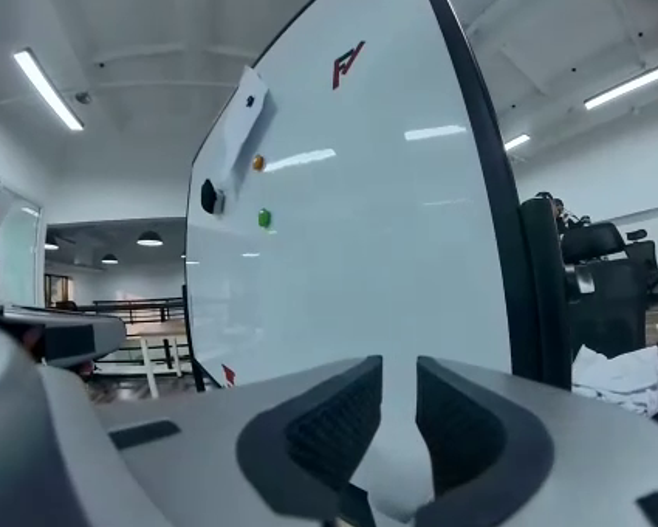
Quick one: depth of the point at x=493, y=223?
134 millimetres
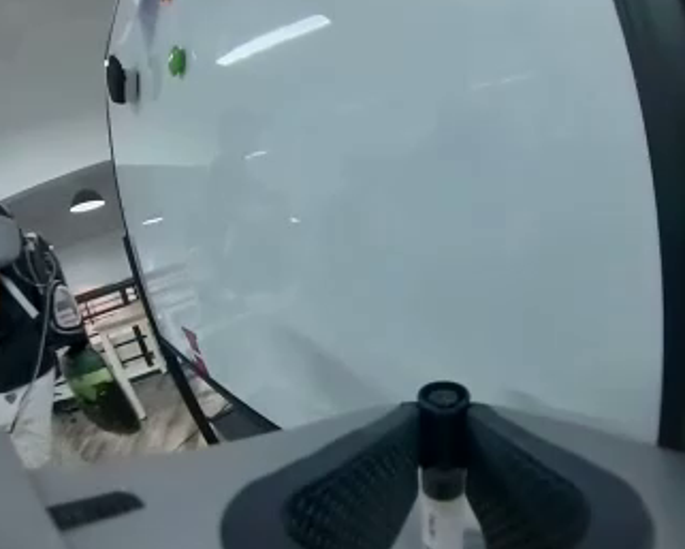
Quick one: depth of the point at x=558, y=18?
61 millimetres
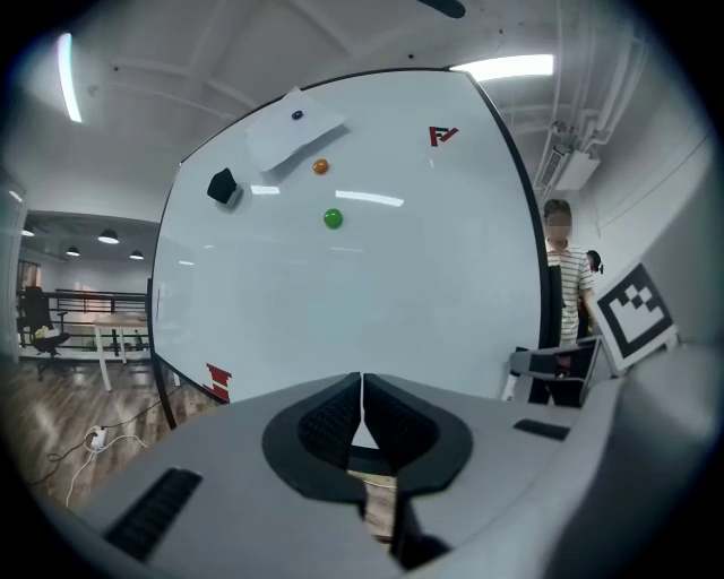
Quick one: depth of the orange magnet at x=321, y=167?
275 millimetres
